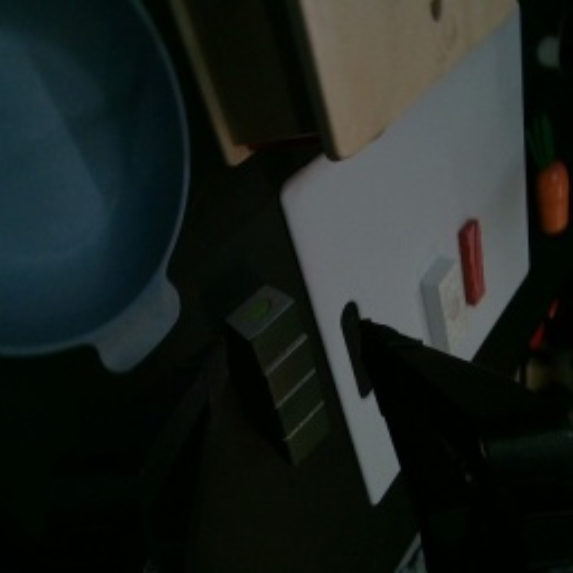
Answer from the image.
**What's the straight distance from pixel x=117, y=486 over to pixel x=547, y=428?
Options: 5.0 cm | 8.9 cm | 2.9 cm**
8.9 cm

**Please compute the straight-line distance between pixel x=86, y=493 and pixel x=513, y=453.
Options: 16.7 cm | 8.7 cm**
8.7 cm

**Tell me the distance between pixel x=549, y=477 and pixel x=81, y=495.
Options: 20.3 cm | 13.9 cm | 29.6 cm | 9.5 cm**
9.5 cm

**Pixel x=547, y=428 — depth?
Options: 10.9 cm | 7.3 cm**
7.3 cm

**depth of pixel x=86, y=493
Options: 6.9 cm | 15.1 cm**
6.9 cm

